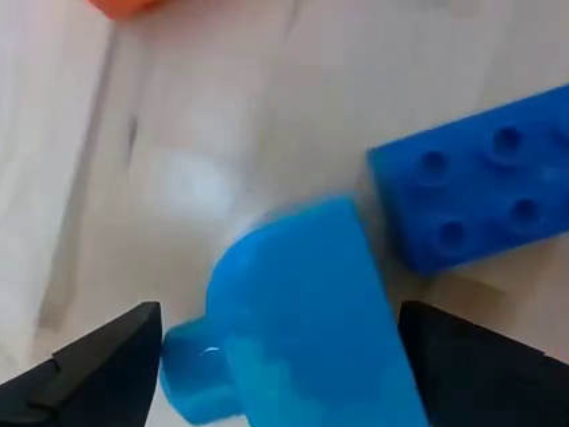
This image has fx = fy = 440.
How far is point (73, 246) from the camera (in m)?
0.125
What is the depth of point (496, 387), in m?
0.072
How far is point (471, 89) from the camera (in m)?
0.112
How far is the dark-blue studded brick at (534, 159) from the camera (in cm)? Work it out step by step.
Physical span ≈ 3.1 cm
Opposite edges: (515, 102), (558, 233)
Span in the image = √((558 - 515)² + (233 - 102)²) = 138 px
Distance from the camera = focal length · physical span / span in the image = 440 · 3.1 / 138 = 9.9 cm
